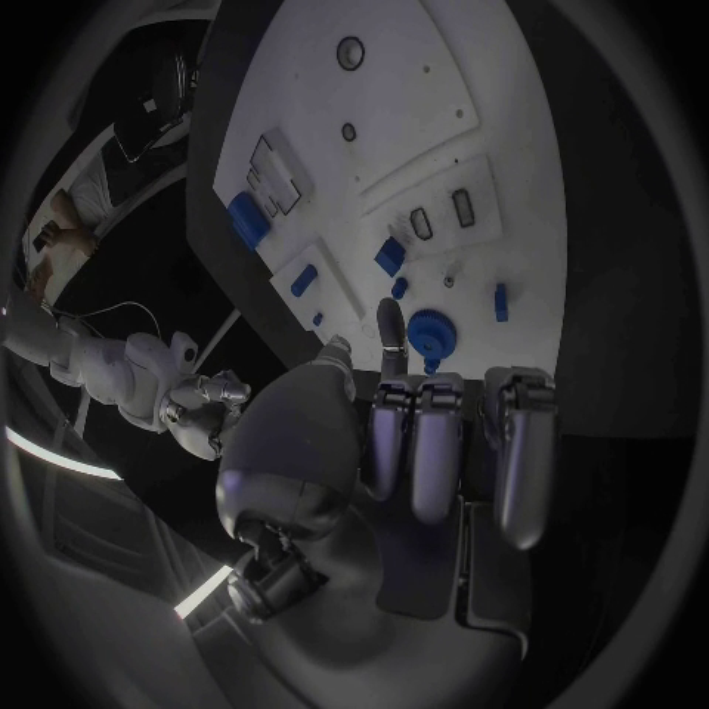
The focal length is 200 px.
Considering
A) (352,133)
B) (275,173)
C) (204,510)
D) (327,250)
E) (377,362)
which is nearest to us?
(352,133)

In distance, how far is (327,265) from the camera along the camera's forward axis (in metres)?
0.212

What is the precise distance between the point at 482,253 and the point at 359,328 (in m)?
0.174

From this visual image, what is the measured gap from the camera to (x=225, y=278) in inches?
17.45

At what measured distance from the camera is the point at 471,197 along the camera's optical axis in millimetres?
105

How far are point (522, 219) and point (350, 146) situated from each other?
0.437 feet

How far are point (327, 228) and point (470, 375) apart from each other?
0.701ft

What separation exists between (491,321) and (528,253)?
64 millimetres

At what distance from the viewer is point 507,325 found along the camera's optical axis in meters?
0.154

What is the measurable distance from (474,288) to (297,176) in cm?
18.0

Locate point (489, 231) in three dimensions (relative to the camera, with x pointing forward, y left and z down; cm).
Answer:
(11.2, -9.3, -7.0)

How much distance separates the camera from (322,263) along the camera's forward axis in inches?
8.37

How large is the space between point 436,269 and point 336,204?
106 millimetres

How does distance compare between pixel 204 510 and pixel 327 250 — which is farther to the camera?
pixel 204 510

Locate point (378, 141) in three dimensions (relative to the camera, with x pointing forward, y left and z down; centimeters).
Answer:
(11.0, -1.5, -12.2)

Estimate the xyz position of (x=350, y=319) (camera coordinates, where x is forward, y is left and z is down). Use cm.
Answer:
(25.3, 0.9, -3.6)

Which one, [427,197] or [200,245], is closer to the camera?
[427,197]

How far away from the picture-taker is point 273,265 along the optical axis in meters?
0.276

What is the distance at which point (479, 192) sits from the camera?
0.330ft

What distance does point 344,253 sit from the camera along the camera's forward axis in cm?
20.2

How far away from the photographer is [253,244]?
0.225m

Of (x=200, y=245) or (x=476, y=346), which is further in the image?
(x=200, y=245)

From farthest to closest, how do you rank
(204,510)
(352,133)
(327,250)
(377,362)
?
(204,510) → (377,362) → (327,250) → (352,133)
